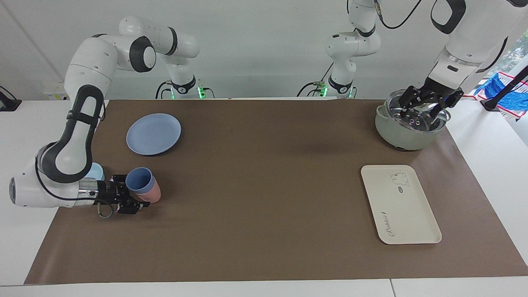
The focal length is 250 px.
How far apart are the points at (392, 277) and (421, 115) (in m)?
0.684
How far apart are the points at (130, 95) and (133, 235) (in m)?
1.469
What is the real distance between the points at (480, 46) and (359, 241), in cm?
63.8
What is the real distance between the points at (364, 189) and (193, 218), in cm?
64.0
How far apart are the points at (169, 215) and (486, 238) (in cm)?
111.1
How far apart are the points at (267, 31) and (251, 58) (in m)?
0.222
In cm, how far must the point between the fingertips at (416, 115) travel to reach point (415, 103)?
7.6
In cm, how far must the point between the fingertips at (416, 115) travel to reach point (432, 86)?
13.0
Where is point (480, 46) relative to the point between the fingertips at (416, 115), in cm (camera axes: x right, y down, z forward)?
-0.6, -11.2, -22.6
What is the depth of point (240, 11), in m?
1.504
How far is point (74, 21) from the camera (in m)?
1.507
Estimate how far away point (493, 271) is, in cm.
81.7
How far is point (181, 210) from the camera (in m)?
0.911
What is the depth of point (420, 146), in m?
1.035
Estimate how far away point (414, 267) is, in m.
0.813
